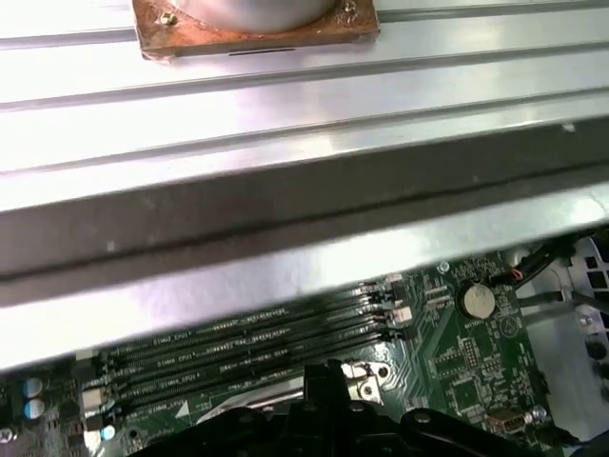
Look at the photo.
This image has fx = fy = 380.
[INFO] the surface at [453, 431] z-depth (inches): 3.9
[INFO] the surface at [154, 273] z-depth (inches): 1.9
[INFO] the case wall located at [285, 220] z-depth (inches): 2.0
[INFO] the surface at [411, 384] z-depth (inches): 8.1
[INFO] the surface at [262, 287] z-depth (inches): 2.0
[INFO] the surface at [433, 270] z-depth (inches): 8.7
